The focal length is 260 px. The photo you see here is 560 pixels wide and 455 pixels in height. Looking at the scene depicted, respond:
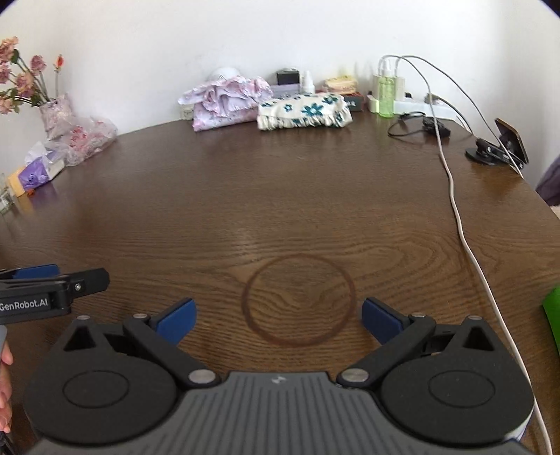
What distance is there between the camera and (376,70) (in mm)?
536

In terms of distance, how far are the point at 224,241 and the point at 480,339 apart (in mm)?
206

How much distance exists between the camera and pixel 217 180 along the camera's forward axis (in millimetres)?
324

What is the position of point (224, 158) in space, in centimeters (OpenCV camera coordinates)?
(-8.6, -12.2, 38.1)

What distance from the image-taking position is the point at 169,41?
1.744 ft

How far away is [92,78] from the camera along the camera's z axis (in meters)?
0.596

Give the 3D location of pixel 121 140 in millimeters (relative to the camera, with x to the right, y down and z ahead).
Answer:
(-482, -296, 647)

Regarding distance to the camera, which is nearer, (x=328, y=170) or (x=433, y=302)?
(x=433, y=302)

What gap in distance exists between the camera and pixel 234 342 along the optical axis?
154 mm

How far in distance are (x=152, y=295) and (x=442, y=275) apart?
0.228 meters

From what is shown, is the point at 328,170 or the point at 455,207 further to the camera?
the point at 328,170

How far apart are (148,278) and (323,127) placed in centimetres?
39.3

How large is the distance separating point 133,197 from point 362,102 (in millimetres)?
502

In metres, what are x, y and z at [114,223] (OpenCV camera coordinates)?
(-0.208, -0.019, 0.281)

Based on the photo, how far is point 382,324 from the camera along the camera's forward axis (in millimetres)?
109

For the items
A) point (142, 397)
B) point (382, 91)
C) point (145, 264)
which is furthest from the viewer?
point (382, 91)

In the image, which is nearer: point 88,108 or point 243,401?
point 243,401

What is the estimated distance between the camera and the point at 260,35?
518mm

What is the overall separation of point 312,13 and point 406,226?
1.941ft

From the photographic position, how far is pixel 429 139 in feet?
1.238

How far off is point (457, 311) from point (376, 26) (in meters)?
0.661

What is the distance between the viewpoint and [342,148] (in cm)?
36.3

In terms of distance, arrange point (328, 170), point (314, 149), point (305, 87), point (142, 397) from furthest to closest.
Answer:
point (305, 87)
point (314, 149)
point (328, 170)
point (142, 397)
